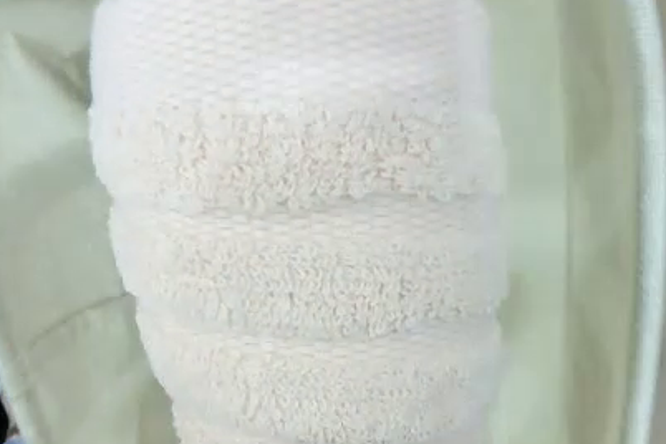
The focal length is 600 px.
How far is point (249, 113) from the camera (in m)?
0.074
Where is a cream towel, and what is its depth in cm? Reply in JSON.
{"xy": [310, 289], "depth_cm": 8.1}
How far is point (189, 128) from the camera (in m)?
0.076
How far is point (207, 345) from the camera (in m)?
0.086
